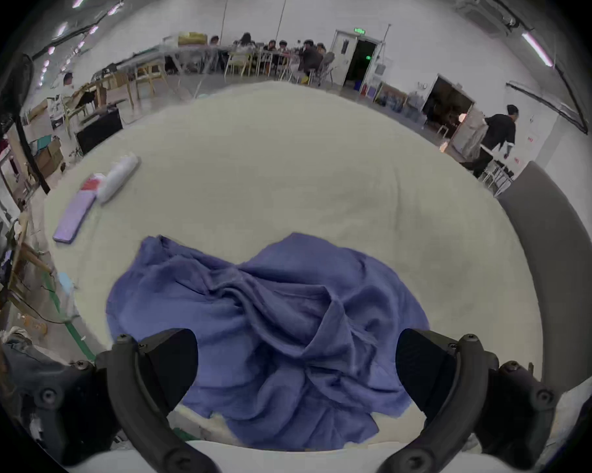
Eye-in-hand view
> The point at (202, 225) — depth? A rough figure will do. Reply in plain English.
The depth is 0.22 m.
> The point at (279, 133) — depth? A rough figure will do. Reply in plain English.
About 0.42 m.
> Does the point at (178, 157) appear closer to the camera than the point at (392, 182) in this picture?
yes
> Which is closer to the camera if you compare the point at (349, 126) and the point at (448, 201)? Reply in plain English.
The point at (448, 201) is in front.
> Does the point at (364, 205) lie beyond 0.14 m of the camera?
yes
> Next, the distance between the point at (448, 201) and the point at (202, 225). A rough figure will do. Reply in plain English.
Roughly 0.63 m in a straight line.
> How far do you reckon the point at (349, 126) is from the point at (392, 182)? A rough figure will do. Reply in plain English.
About 0.32 m, straight-line.
